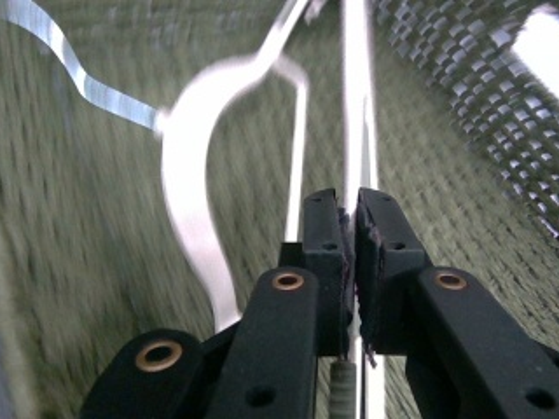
Need depth of the surface at (x=481, y=208) from the camera.
approximately 24.5 cm
Of the surface at (x=140, y=72) and the surface at (x=200, y=308), which one is farther from the camera?
the surface at (x=140, y=72)
Camera-to-surface at (x=435, y=100) range?
approximately 27.8 cm
Tell me how far it is between the surface at (x=308, y=96) and the surface at (x=200, y=308).
approximately 16.4 cm
From where this photo was taken, how far away is the surface at (x=208, y=241)?
approximately 22.5 cm
Depth reading at the surface at (x=308, y=96)?
approximately 27.6 cm
